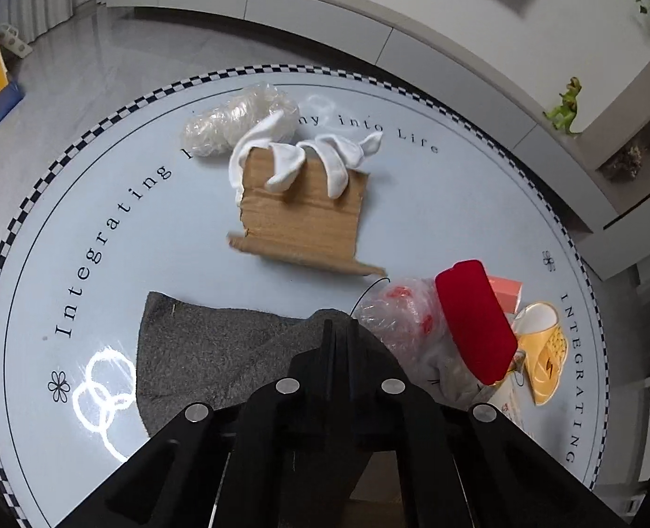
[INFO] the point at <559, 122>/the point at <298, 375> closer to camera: point at <298, 375>
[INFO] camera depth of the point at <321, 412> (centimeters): 7.0
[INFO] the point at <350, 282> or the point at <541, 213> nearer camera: point at <350, 282>
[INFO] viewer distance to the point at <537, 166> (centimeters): 91.0
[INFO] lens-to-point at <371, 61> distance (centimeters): 91.6
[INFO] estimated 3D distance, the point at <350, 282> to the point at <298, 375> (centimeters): 13.3
